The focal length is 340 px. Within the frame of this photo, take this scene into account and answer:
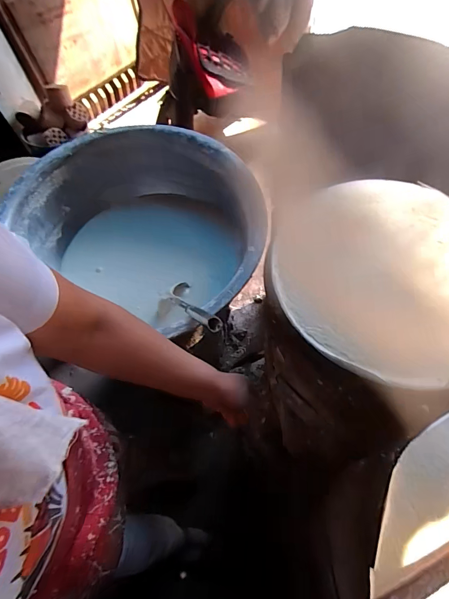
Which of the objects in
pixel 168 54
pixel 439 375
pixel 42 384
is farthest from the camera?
pixel 168 54

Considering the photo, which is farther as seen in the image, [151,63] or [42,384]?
[151,63]

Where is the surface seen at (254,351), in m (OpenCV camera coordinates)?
(0.133, 0.223, 1.423)

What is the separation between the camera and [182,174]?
928 millimetres

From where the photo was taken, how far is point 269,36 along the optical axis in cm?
157.5

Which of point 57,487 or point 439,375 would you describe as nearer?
point 57,487

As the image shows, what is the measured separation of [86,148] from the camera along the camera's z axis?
87.0 centimetres

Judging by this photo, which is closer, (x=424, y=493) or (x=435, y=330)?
(x=424, y=493)

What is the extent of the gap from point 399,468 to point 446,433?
0.077 m

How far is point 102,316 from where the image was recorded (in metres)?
0.393

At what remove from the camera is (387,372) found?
0.426 meters

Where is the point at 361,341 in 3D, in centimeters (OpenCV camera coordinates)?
(18.9, 5.8, 45.1)

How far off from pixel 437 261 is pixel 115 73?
2.530 meters

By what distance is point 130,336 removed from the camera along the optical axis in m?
0.414

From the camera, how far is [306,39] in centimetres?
71.0

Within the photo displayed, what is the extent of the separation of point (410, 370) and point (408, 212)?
0.287m

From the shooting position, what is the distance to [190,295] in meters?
0.822

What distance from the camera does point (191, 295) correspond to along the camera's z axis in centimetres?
82.3

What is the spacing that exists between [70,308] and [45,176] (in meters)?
0.606

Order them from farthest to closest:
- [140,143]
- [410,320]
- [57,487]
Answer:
[140,143]
[410,320]
[57,487]

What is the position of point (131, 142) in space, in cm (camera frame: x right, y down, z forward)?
(-22.7, -39.2, 87.8)

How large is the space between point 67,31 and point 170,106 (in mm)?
866

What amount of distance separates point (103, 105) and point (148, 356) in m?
2.481
